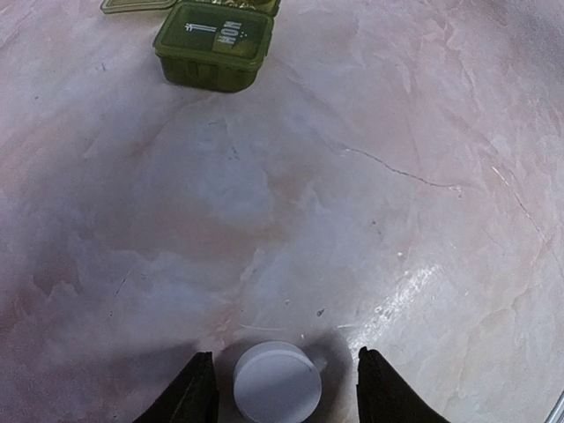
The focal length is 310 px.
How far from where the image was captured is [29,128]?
0.104 m

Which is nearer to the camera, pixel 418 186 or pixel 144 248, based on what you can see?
pixel 144 248

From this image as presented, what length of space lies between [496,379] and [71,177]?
0.207 meters

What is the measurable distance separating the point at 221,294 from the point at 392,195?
0.076 m

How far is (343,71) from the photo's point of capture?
5.08 inches

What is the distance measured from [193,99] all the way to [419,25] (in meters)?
0.135

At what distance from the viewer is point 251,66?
9.8cm

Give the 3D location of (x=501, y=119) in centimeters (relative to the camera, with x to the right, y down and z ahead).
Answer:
(12.4, -5.2, 14.1)

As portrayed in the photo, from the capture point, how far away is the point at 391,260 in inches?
4.48

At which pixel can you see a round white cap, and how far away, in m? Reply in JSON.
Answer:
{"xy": [278, 383], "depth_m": 0.083}

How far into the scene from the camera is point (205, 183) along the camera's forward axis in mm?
110

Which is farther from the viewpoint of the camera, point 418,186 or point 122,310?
point 418,186

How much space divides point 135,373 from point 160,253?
1.78 inches

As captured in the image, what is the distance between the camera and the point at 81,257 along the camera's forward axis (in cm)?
9.8

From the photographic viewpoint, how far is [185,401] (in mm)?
66

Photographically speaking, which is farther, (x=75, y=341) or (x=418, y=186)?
(x=418, y=186)

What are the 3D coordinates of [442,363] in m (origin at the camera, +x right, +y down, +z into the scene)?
(0.067, 0.063, 0.108)

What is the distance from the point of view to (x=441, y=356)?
108mm
